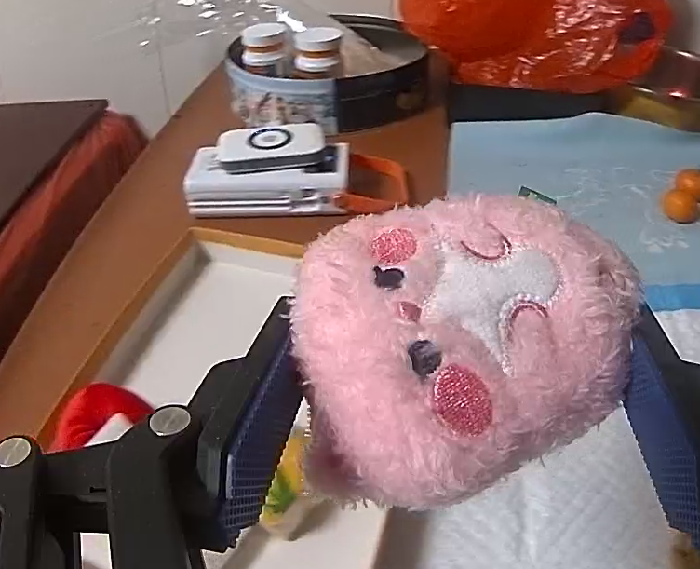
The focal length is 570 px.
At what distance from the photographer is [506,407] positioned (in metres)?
0.09

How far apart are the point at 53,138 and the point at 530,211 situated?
883 millimetres

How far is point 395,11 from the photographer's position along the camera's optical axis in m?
0.77

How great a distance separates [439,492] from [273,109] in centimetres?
57.2

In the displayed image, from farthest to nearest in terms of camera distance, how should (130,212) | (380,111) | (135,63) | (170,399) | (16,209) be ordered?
(135,63)
(16,209)
(380,111)
(130,212)
(170,399)

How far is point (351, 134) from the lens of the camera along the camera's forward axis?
2.028 feet

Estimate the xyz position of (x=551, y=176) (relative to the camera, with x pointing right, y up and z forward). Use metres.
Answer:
(0.202, 0.106, 0.543)

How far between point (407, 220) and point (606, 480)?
268 mm

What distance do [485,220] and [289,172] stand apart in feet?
1.31

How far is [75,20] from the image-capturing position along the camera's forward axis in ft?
2.73

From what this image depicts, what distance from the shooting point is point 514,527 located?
0.29 metres

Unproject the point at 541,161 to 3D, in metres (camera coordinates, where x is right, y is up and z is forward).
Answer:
(0.197, 0.125, 0.560)

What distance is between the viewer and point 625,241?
1.507 feet

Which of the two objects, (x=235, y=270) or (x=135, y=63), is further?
(x=135, y=63)

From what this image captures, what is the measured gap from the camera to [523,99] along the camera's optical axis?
57.5cm

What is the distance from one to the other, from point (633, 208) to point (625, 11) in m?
0.21

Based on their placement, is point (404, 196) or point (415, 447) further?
point (404, 196)

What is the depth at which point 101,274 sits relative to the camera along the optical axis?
0.46 m

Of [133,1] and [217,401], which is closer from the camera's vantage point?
[217,401]

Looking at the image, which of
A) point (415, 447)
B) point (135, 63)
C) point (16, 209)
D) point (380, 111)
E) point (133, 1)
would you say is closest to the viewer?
point (415, 447)

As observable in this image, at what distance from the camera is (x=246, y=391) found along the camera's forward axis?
91 millimetres

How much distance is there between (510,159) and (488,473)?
51.7cm

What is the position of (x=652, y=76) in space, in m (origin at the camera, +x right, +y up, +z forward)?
(0.381, 0.256, 0.617)
